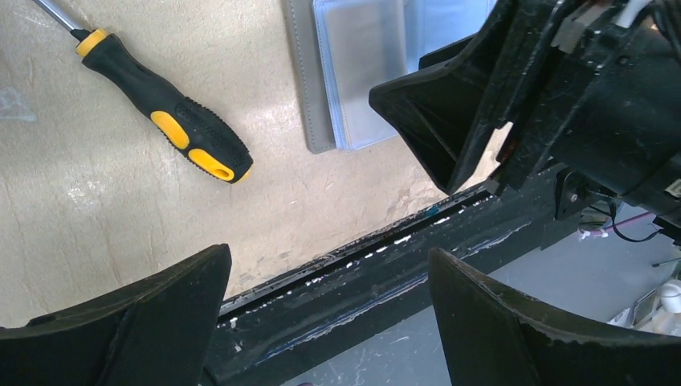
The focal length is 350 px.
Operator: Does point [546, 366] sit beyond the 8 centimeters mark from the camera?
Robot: no
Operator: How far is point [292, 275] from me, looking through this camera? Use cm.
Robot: 29.9 centimeters
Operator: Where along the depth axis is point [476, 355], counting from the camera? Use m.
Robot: 0.094 meters
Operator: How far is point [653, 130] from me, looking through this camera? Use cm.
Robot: 11.5 centimeters
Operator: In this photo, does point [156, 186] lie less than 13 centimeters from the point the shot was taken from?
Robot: no
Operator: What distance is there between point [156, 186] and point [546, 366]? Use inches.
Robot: 8.8 inches
